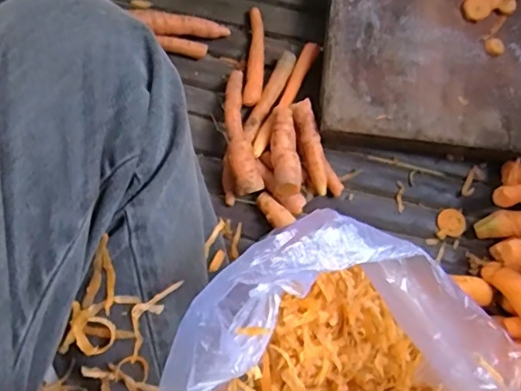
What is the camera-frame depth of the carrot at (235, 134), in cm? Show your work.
Opposite edges: (230, 74), (253, 193)
Actual span across the line of sight ≈ 9.3 cm
Span in pixels = sqrt((253 - 230)^2 + (193 - 74)^2) = 121 px
Focal length ≈ 550 px
Distance from the camera = focal length * actual span / span in pixels = 550 * 9.3 / 121 = 42.3 cm
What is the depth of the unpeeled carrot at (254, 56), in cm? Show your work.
Opposite edges: (258, 8), (249, 106)
Actual span across the line of sight ≈ 8.1 cm
Span in pixels = sqrt((258 - 249)^2 + (106 - 8)^2) = 98 px
Distance from the camera = focal length * actual span / span in pixels = 550 * 8.1 / 98 = 45.5 cm
